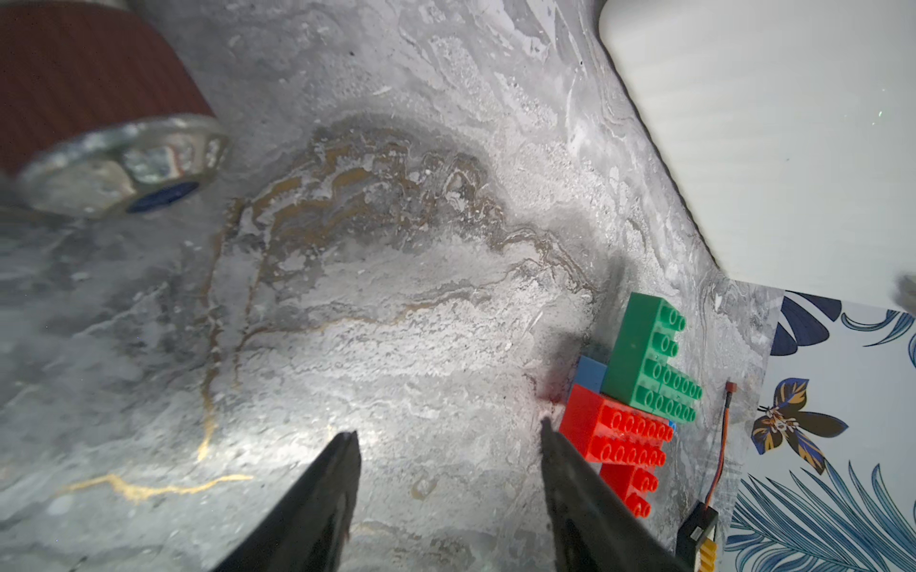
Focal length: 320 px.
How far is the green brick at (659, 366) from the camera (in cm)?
18.3
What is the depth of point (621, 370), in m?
0.197
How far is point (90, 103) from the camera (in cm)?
6.0
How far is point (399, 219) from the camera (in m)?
0.133
